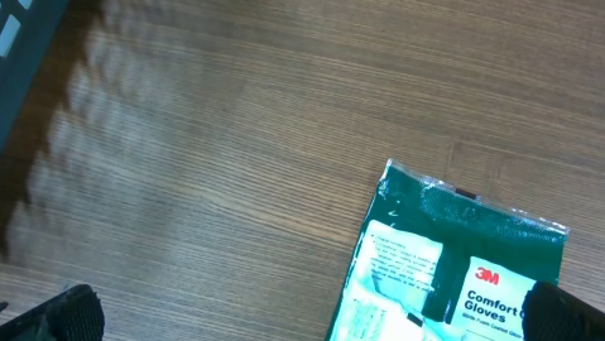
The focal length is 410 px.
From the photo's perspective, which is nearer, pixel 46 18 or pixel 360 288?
pixel 360 288

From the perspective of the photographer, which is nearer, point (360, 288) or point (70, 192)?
point (360, 288)

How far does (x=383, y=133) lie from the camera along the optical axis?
12.01 inches

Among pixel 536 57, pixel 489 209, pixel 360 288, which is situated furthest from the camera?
pixel 536 57

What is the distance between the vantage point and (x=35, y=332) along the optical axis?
0.251 feet

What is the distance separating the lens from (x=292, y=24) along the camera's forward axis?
1.066ft

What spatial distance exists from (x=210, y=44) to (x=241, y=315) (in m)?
0.202

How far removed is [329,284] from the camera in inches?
11.05

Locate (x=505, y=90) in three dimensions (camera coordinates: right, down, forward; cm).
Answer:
(15.9, -6.3, 31.3)

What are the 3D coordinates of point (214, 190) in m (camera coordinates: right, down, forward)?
(-0.063, 0.014, 0.295)

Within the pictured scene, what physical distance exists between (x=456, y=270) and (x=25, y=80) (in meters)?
0.332

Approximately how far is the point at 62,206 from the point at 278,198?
15.1 cm

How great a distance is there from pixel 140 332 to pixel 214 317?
48mm

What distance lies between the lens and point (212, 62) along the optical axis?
12.48 inches

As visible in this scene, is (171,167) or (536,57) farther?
(536,57)

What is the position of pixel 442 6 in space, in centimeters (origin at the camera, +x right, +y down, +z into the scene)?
(11.5, -13.4, 33.0)

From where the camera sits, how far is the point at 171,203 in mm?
293

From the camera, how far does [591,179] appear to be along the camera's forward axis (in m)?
0.298

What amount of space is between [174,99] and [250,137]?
0.065m

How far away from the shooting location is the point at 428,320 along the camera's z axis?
262 mm

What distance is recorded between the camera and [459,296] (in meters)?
0.266

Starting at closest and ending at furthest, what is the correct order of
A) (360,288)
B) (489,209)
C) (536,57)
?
1. (360,288)
2. (489,209)
3. (536,57)

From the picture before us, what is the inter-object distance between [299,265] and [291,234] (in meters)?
0.022
